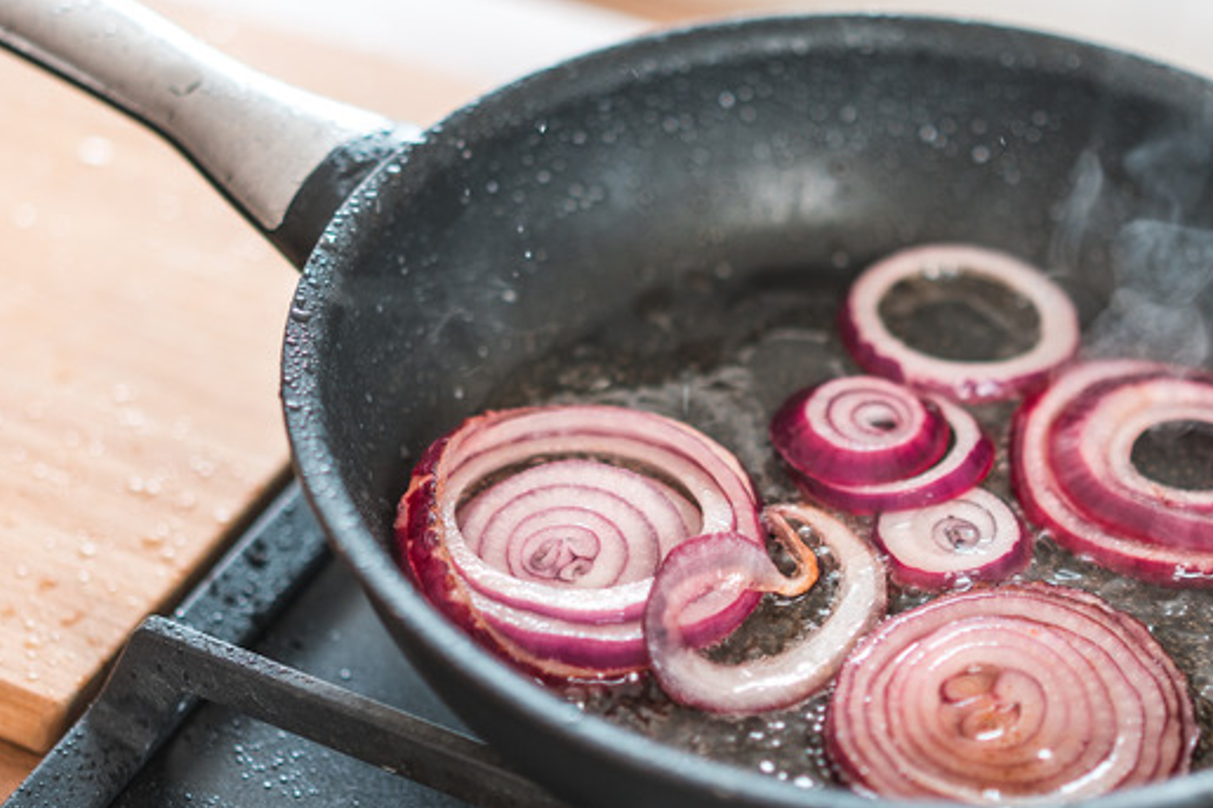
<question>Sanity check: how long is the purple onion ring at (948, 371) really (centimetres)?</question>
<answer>5.7</answer>
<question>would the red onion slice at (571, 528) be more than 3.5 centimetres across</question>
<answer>Yes</answer>
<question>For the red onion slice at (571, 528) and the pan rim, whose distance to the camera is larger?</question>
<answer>red onion slice</answer>
